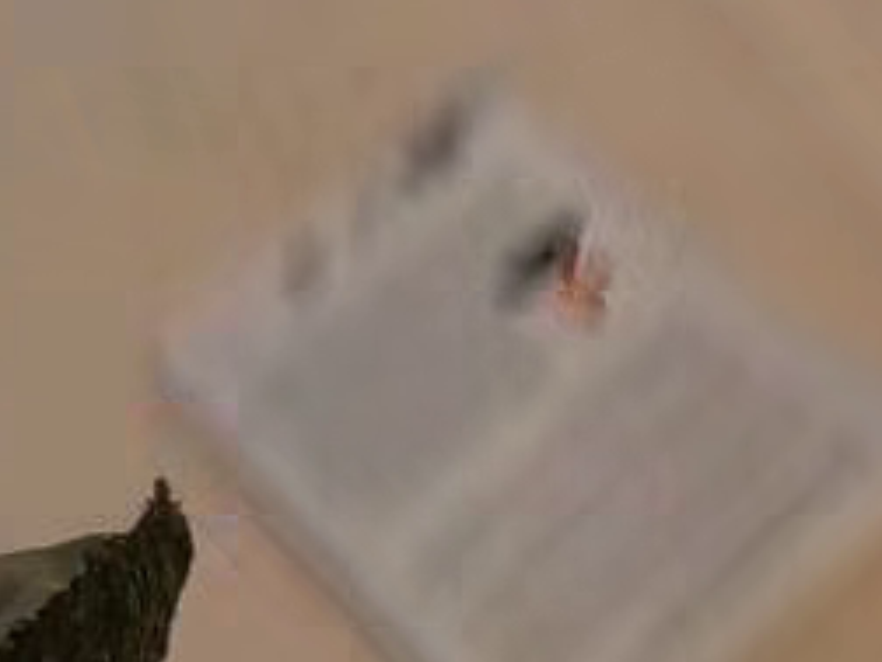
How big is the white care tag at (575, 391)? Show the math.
Actual size ≈ 14.7 cm
Opposite edges: (347, 608), (708, 266)
Size in pixels = √((708 - 347)² + (608 - 266)²) = 497 px
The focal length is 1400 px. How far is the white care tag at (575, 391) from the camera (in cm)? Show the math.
Distance = focal length · actual size / size in pixels = 1400 · 14.7 / 497 = 41.4 cm
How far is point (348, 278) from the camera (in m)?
0.434
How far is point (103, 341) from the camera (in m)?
0.438
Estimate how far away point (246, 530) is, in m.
0.403
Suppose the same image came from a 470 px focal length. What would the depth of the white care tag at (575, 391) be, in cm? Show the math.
Distance = focal length · actual size / size in pixels = 470 · 14.7 / 497 = 13.9 cm
